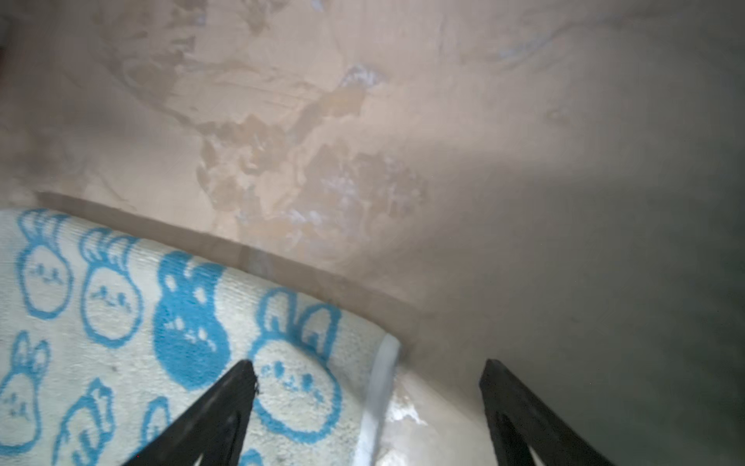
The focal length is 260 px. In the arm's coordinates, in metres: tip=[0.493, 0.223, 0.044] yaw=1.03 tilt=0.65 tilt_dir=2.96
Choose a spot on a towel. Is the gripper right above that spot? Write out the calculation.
Towel: at (128, 321)
Where the gripper would land: (373, 366)
Gap right in the image ≈ -0.145 m
Gap up in the image ≈ 0.009 m
Image right, in the arm's axes = (cos(yaw), sin(yaw)) = (cos(1.03), sin(1.03)) = (0.515, 0.857)
Image up, in the arm's axes = (-sin(yaw), cos(yaw)) = (-0.857, 0.515)
Move = gap right × image right + gap up × image up = -0.145 × (0.515, 0.857) + 0.009 × (-0.857, 0.515) = (-0.082, -0.120) m
Target = tip + move = (0.493, 0.223) + (-0.082, -0.120) = (0.411, 0.103) m
Distance to move = √((-0.082)² + (-0.120)²) = 0.145 m
Lined up (within 0.02 m)? 0.145 ≥ 0.02, so no
